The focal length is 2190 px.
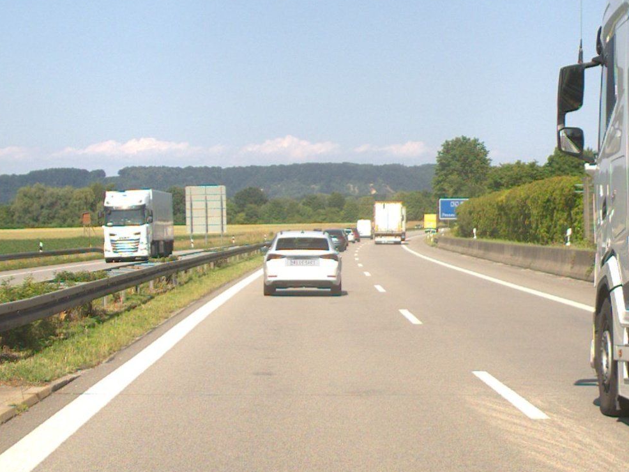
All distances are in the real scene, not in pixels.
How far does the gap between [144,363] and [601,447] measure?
384 inches

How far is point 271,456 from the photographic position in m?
14.1

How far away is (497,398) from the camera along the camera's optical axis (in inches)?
742

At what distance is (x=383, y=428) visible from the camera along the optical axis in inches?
638

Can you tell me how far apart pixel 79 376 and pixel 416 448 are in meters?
6.63

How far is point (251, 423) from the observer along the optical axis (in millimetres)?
16476

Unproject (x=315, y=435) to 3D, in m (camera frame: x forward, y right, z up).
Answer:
(15.57, 0.00, -1.41)

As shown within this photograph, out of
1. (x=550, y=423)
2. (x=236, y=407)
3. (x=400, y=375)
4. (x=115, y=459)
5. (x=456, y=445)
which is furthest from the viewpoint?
(x=400, y=375)

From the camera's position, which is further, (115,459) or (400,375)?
(400,375)

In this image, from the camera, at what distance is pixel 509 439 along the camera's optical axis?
50.1ft

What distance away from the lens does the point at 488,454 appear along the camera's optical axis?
14.3 meters

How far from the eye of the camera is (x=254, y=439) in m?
15.2

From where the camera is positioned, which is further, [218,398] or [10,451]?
[218,398]

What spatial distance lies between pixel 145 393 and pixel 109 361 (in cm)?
440

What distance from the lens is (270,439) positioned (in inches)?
598

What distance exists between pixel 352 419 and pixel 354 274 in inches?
1179

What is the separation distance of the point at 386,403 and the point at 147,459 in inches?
189

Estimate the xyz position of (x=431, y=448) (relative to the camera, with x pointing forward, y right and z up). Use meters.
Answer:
(14.66, 0.79, -1.41)

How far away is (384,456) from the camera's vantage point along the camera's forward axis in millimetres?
14218

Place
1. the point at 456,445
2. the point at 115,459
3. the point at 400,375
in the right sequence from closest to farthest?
the point at 115,459 < the point at 456,445 < the point at 400,375

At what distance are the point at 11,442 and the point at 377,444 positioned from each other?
8.18 feet

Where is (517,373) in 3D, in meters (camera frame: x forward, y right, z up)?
(22.25, 2.07, -1.40)

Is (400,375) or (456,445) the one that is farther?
(400,375)
